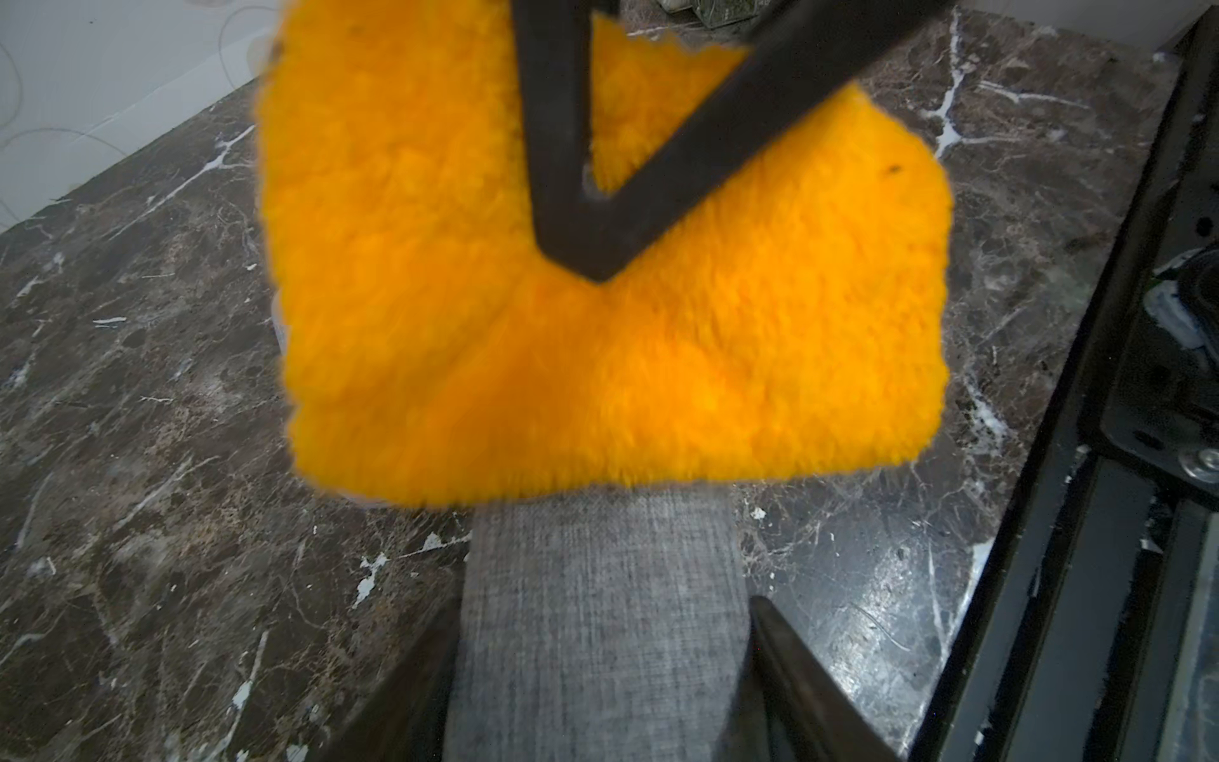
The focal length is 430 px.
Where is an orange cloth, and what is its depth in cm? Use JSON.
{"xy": [593, 381], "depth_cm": 7.6}
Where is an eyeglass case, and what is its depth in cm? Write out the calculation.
Pixel: (593, 553)
Endpoints: (461, 623), (750, 623)
Apparent size = 750 − 461 = 289 px
Real size ≈ 5.5 cm
Distance from the camera = focal length × real size / apparent size = 430 × 5.5 / 289 = 8.2 cm
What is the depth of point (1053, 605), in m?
0.178
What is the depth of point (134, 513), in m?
0.241
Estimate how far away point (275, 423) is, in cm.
25.7
